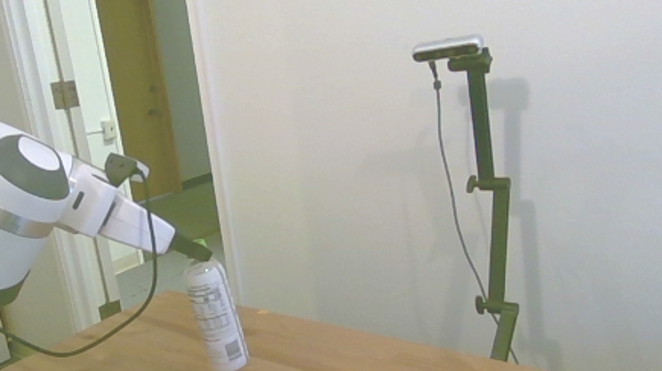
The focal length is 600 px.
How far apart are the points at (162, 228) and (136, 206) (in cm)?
4.0
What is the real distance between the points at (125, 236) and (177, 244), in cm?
11.7
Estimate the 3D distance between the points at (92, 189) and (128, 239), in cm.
7.0
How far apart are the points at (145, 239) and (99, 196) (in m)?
0.07
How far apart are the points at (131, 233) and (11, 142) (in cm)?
15.9
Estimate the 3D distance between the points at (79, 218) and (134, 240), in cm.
6.6
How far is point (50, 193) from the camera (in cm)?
59.5
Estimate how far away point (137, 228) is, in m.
0.68
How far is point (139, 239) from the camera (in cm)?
68.5
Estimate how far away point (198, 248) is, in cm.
81.1
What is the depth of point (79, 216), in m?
0.68
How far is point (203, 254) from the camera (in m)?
0.82
